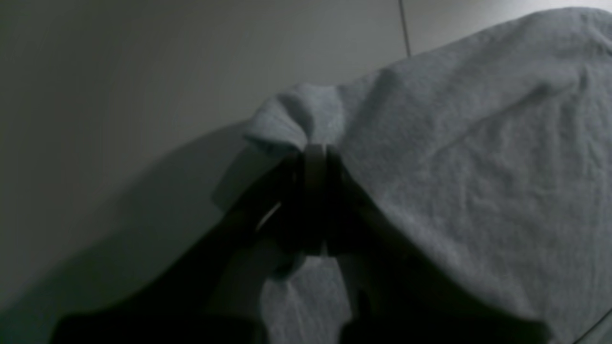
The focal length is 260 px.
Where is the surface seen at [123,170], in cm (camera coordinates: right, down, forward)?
(-9.5, -0.2, 13.0)

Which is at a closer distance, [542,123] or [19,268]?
[19,268]

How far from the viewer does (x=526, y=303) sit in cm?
17.5

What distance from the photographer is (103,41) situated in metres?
0.126

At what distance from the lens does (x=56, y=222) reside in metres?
0.126

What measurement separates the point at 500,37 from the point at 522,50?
19 mm

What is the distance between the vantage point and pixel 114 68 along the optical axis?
0.417 ft

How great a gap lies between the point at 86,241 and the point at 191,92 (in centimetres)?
9.2

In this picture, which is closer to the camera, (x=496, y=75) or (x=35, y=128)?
(x=35, y=128)

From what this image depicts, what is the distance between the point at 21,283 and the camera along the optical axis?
0.125m

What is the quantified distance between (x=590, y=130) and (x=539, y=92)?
56 mm

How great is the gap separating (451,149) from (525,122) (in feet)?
0.201

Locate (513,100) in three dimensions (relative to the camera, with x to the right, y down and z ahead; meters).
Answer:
(0.135, -0.050, 0.172)

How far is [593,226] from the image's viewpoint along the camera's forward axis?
0.191 metres

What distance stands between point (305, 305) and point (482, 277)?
0.119 meters

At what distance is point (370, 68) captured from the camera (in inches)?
5.97

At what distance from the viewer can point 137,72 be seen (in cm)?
12.9

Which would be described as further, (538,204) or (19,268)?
(538,204)

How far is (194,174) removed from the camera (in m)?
0.137

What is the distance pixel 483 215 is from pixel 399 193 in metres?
0.065

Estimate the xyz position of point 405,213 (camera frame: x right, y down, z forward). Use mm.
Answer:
(57, 24, 158)
